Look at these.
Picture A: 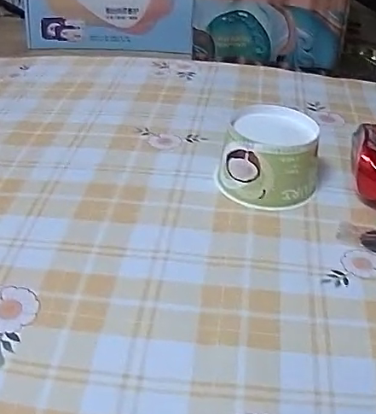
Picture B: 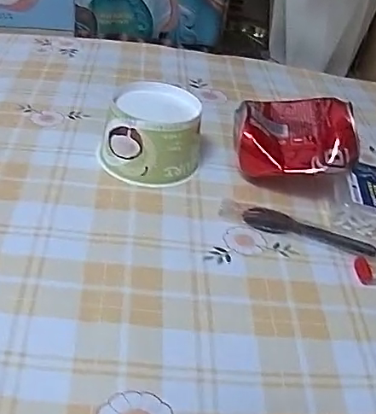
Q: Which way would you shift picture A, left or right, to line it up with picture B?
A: left
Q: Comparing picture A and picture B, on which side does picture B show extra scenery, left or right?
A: right
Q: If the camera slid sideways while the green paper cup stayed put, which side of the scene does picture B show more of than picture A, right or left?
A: right
